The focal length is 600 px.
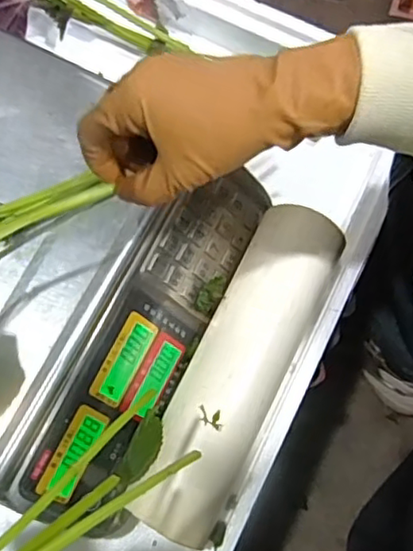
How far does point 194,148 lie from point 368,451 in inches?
22.31

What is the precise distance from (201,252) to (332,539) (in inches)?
17.43

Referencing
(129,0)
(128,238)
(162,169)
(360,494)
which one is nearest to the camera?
(162,169)

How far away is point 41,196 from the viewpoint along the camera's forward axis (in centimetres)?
43.7

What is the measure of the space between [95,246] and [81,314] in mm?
53

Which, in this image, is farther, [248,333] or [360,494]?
[360,494]

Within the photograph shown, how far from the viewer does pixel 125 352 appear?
473 millimetres

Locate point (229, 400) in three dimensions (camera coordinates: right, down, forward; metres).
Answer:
(0.017, 0.095, 0.451)

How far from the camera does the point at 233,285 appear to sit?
0.492m

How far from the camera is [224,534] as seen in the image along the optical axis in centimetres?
45.9

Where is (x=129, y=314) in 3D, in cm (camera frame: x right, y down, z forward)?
(-6.1, 3.1, 47.3)

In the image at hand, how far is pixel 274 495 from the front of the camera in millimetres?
746

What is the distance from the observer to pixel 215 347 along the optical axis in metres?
0.473

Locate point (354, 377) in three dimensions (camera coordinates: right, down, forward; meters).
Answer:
(0.193, 0.133, 0.783)

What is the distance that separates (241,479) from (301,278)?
170 mm

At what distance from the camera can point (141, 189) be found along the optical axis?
359 millimetres

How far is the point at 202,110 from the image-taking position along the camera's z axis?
1.082ft

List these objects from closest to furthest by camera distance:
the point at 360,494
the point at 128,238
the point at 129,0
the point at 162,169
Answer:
the point at 162,169
the point at 128,238
the point at 129,0
the point at 360,494

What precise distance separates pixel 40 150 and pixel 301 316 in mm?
244

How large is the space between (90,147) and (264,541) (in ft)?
1.841

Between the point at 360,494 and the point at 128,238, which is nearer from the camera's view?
the point at 128,238

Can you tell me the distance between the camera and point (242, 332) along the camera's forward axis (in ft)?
1.555

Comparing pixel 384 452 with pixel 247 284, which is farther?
pixel 384 452
